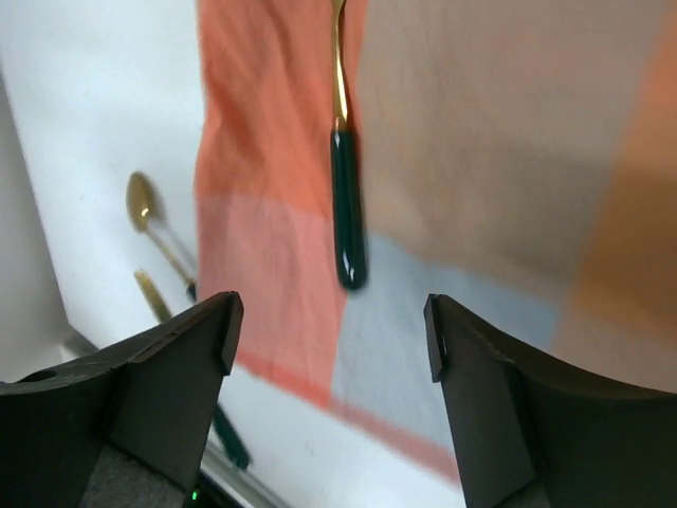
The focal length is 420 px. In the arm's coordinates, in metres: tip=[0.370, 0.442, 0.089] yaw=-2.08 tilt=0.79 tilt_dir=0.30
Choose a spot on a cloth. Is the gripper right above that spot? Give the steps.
Cloth: at (515, 121)
Where the gripper would land: (409, 257)
Offset right in the picture ≈ 0.040 m
Offset up in the picture ≈ 0.062 m
Picture right, in the arm's axes = (cos(yaw), sin(yaw)) = (cos(-2.08), sin(-2.08)) = (-0.487, -0.873)
Picture up, in the arm's axes = (-sin(yaw), cos(yaw)) = (0.873, -0.487)
Move = offset right × picture right + offset up × picture up = 0.040 × (-0.487, -0.873) + 0.062 × (0.873, -0.487) = (0.035, -0.065) m
Goal = tip + move = (0.370, 0.442) + (0.035, -0.065) = (0.405, 0.377) m
Distance to move = √(0.035² + (-0.065)²) = 0.074 m
Lined up (within 0.02 m)? 0.074 ≥ 0.02, so no
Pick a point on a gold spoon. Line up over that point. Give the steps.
Gold spoon: at (142, 209)
Where the gripper would land: (409, 257)
Offset right in the picture ≈ -0.220 m
Offset up in the picture ≈ -0.010 m, ignoring height (the point only appears above the landing spot because of the viewpoint)
Picture right, in the arm's axes = (cos(yaw), sin(yaw)) = (cos(-2.08), sin(-2.08)) = (-0.487, -0.873)
Picture up, in the arm's axes = (-sin(yaw), cos(yaw)) = (0.873, -0.487)
Move = offset right × picture right + offset up × picture up = -0.220 × (-0.487, -0.873) + (-0.010) × (0.873, -0.487) = (0.098, 0.197) m
Goal = tip + move = (0.370, 0.442) + (0.098, 0.197) = (0.468, 0.639) m
Distance to move = √(0.098² + 0.197²) = 0.220 m
Lined up before the move (within 0.02 m)? 0.220 ≥ 0.02, so no
